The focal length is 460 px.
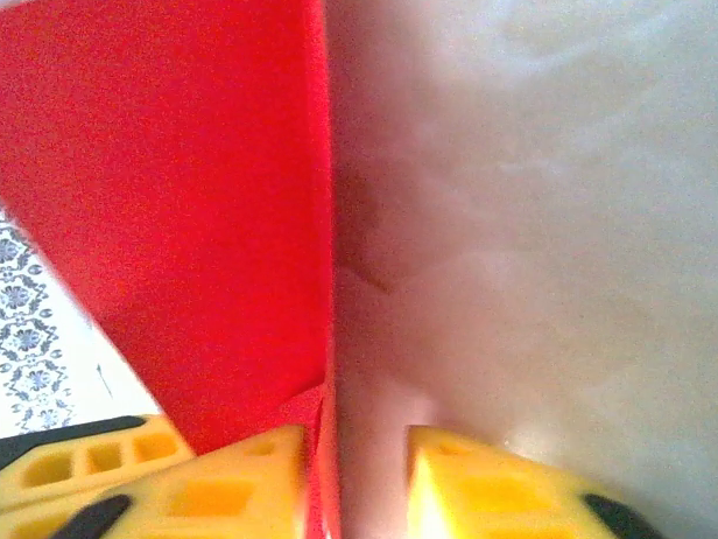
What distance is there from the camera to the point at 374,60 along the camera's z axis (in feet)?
0.295

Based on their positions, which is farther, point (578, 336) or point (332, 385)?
point (332, 385)

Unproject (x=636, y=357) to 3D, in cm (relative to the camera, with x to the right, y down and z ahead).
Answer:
(3.8, 1.2, 6.3)

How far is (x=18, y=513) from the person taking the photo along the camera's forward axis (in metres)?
0.096

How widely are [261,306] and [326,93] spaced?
0.051 meters

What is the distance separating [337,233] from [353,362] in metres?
0.033

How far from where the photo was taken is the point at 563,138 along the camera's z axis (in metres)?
0.064

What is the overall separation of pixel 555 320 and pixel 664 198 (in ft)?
0.077

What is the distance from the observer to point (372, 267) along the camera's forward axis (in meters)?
0.104

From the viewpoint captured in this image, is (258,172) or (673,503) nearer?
(673,503)

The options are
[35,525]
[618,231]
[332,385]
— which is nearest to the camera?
[618,231]

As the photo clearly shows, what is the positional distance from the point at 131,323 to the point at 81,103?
45 mm

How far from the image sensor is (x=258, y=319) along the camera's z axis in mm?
111

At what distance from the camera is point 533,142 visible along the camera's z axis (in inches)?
2.68

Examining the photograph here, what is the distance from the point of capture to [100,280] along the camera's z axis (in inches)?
3.62

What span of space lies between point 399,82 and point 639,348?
2.37 inches

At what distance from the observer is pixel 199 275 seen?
0.101 meters

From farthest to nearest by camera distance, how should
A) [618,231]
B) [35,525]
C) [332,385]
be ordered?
[332,385] > [35,525] > [618,231]

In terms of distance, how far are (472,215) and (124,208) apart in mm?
68

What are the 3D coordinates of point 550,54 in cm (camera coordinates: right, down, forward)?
(2.6, -3.0, 6.3)

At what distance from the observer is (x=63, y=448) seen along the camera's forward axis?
116 millimetres

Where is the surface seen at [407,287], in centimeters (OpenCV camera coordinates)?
(1.0, 0.4, 9.6)
